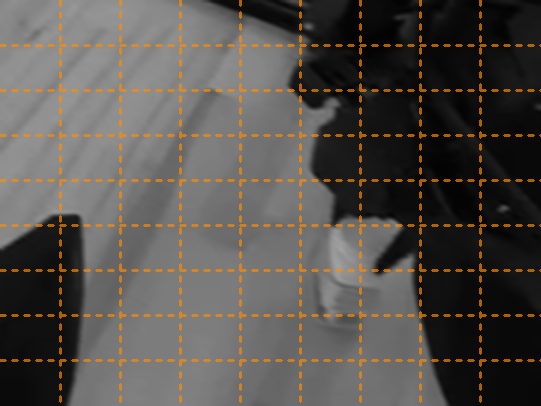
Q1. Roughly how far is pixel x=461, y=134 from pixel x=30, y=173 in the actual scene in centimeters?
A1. 36.4 centimetres

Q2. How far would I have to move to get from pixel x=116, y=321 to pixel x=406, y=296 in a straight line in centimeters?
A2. 21.8 centimetres

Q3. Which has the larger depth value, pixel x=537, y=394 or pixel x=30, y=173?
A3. pixel x=30, y=173

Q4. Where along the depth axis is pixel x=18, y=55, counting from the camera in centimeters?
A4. 68.4 centimetres

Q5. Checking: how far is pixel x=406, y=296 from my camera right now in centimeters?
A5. 62.1 centimetres

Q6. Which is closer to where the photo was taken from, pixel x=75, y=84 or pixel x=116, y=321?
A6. pixel x=116, y=321

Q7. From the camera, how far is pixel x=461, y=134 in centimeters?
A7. 37.1 centimetres

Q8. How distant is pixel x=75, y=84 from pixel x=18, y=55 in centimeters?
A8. 6.1 centimetres

